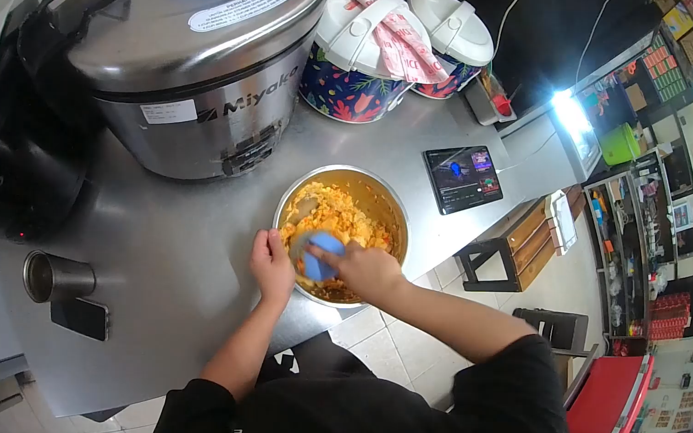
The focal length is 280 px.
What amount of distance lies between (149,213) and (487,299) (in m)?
1.896

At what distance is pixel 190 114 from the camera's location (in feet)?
0.832

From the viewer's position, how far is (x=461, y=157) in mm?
707

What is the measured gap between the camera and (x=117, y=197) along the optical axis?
16.95 inches

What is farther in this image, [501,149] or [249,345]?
[501,149]

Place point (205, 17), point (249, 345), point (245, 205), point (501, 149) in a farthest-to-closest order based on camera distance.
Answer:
point (501, 149) → point (245, 205) → point (249, 345) → point (205, 17)

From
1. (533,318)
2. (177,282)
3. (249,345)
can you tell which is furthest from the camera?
(533,318)

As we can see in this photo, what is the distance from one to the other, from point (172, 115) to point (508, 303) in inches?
85.13

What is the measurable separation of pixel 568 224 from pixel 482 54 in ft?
4.324

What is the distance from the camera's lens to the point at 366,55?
16.30 inches

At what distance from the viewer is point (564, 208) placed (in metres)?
1.297

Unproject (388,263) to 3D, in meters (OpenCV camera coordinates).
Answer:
(0.058, 0.064, 0.379)

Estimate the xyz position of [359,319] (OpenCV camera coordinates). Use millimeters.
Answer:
(69, 507, 1328)

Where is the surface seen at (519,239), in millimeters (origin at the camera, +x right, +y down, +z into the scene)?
(863, 117, 1205)

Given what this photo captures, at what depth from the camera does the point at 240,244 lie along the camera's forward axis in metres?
0.508

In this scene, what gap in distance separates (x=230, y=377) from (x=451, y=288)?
1.479m

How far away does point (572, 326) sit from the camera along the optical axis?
1.256m

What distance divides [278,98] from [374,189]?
0.787 feet

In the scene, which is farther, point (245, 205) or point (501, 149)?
point (501, 149)

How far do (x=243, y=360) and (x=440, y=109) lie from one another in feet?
2.525

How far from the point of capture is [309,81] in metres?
0.517

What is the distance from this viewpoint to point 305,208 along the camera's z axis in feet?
1.748
